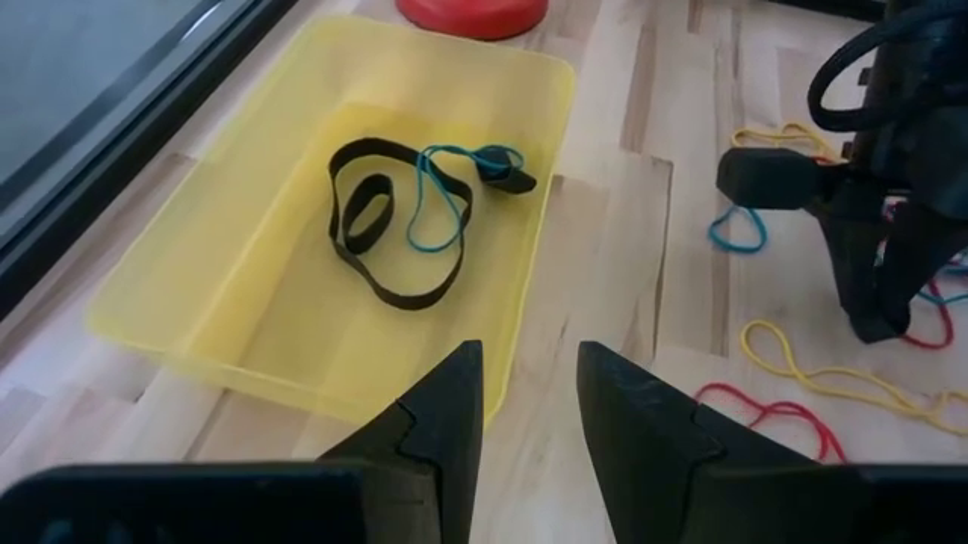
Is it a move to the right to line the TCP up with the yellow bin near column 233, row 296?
nope

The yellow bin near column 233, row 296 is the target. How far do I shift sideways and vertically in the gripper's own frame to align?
left by 16.2 cm and down by 5.4 cm

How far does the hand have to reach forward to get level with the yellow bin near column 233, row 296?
17.0 cm

